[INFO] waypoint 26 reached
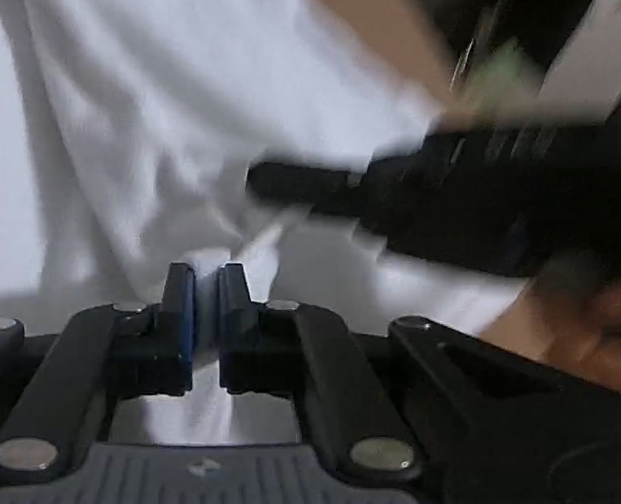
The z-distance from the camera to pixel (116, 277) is 0.197m.
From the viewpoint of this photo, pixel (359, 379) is 0.086m away.
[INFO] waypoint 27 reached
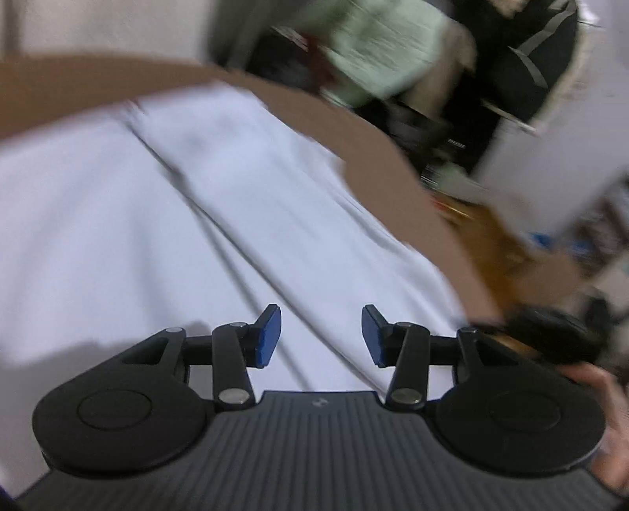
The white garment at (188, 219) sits 0.206m from the camera.
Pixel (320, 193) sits 0.313m from the camera.
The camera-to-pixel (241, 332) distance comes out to 0.103m.
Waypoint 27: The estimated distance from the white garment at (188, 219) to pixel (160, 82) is 0.256m.
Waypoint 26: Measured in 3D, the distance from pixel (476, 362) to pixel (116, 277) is 0.138m.
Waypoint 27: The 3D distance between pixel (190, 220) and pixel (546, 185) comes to 3.348m.
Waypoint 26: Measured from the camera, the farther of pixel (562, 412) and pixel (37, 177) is pixel (37, 177).
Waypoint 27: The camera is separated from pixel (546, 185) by 2.344m.
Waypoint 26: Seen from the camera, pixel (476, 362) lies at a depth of 0.092m.
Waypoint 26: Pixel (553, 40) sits 1.631m from the camera.
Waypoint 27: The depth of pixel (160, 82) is 0.305m.
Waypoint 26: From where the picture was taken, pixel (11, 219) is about 0.180m away.
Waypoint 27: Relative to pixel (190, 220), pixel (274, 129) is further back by 0.157m.
